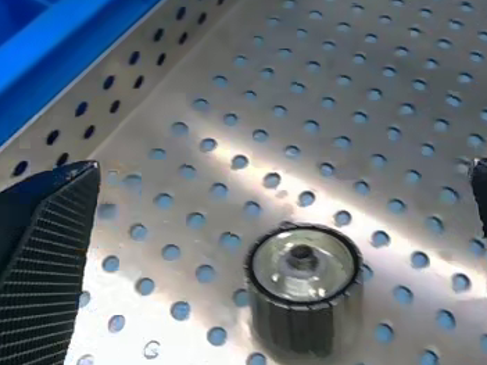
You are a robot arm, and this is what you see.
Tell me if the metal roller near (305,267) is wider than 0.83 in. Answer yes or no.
yes
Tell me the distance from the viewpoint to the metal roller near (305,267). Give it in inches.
7 in
